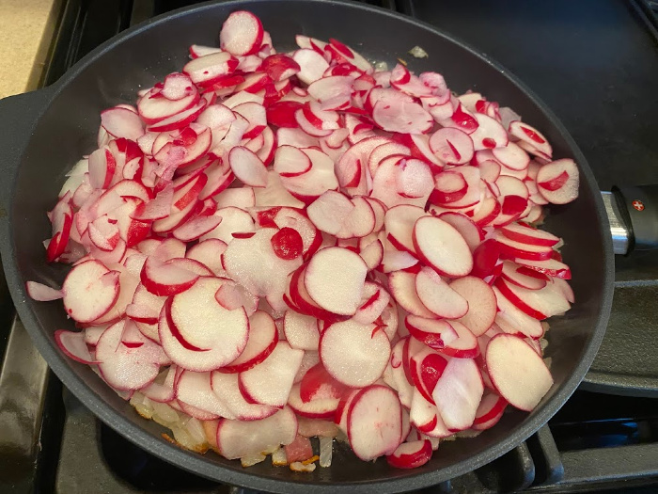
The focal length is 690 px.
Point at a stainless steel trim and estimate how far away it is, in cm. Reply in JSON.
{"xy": [616, 224], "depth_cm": 39.6}
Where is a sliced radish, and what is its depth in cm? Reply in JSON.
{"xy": [202, 328], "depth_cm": 31.5}
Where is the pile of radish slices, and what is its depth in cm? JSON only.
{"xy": [313, 256], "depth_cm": 33.7}
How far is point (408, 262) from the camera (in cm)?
34.6
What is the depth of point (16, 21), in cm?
45.7
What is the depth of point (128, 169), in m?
0.371
